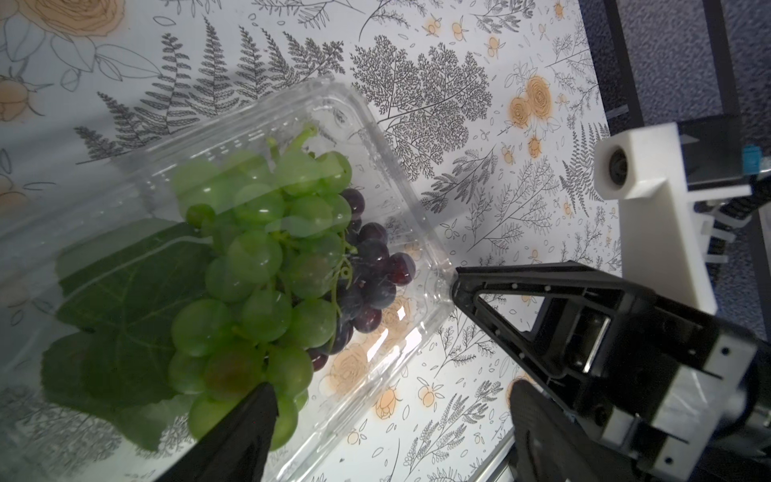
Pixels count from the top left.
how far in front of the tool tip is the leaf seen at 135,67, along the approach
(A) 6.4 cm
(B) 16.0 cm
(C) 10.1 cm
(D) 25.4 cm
C
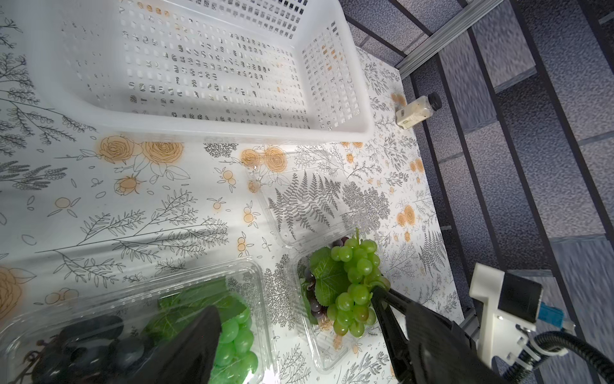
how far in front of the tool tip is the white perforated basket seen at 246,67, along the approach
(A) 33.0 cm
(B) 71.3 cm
A
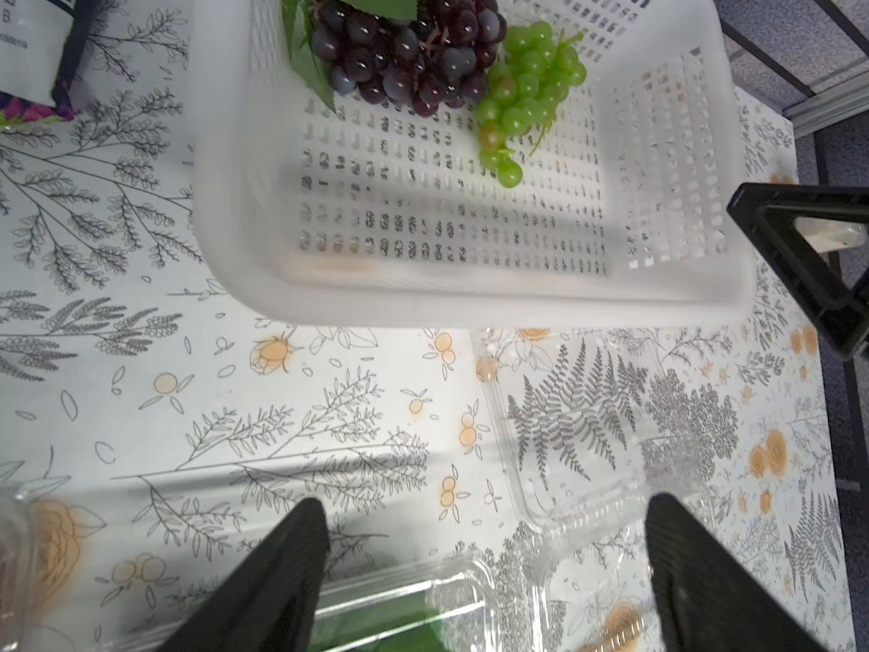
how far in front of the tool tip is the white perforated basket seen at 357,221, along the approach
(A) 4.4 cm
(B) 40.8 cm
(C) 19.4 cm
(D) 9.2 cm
C
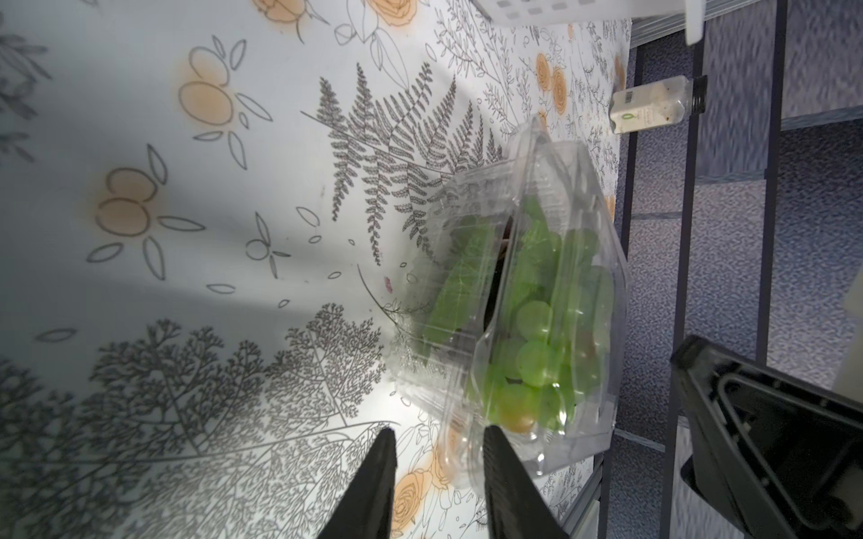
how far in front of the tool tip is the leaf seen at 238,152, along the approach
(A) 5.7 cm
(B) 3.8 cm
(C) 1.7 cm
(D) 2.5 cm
B
